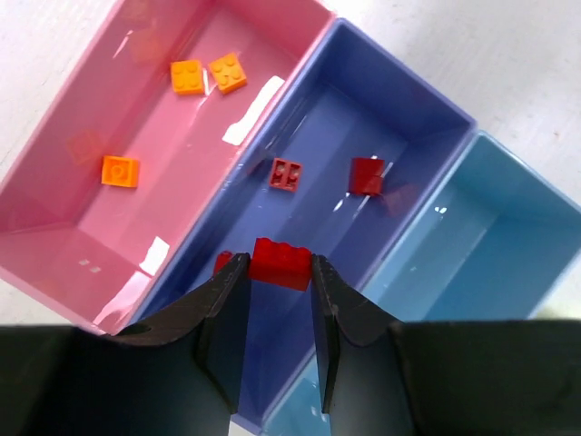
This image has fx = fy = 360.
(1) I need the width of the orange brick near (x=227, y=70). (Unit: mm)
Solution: about 16 millimeters
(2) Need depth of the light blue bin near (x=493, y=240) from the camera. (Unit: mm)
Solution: about 214 millimeters
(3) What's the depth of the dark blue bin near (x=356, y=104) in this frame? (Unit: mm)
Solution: about 211 millimeters
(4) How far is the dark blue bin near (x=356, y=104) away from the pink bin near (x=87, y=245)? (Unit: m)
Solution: about 0.176 meters
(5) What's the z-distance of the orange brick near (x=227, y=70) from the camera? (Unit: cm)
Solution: about 19.8 centimeters
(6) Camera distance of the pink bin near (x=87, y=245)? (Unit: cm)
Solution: about 20.1 centimeters
